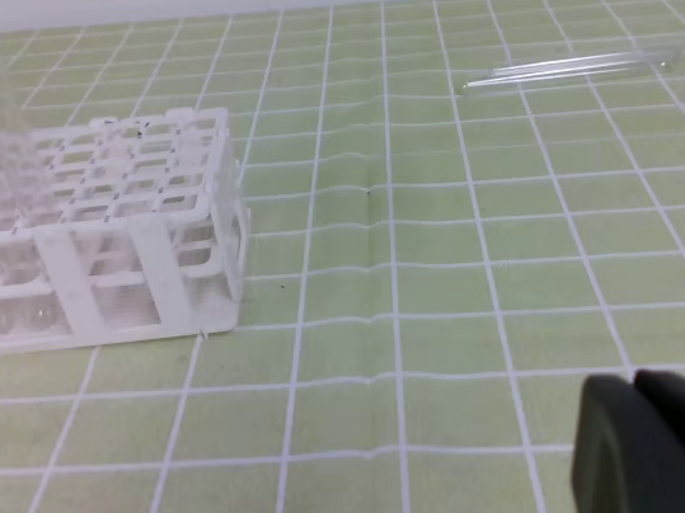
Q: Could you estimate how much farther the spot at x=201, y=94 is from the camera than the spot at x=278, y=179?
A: 117 mm
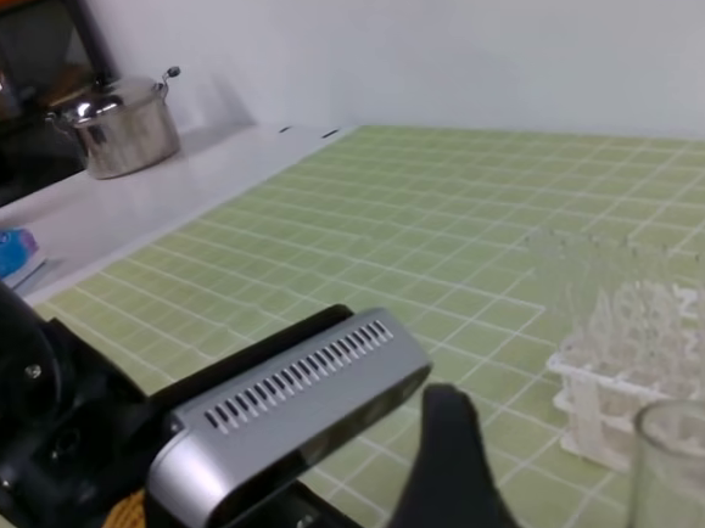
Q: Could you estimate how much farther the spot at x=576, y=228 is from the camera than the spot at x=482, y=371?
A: 166 mm
